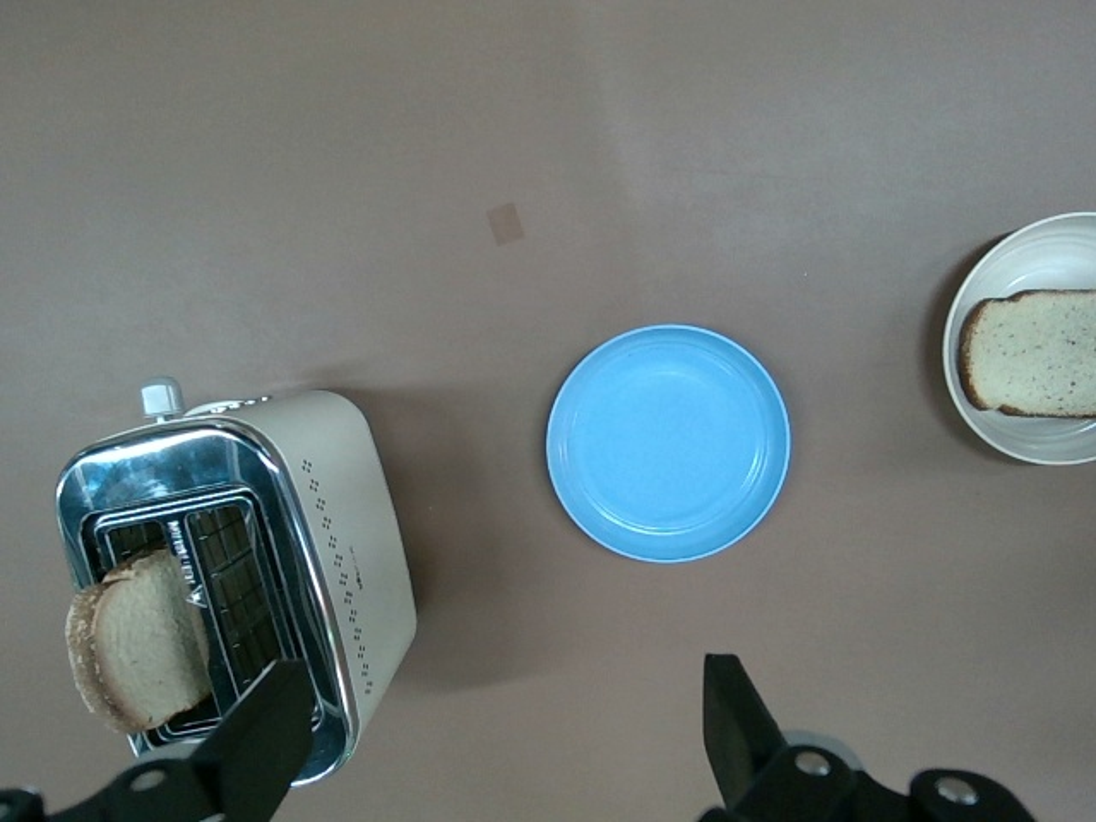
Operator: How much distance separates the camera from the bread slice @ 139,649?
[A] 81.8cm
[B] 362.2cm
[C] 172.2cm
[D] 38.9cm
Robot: [D]
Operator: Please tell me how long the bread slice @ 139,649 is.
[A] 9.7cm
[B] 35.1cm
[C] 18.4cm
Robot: [A]
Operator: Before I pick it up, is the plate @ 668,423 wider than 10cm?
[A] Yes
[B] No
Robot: [A]
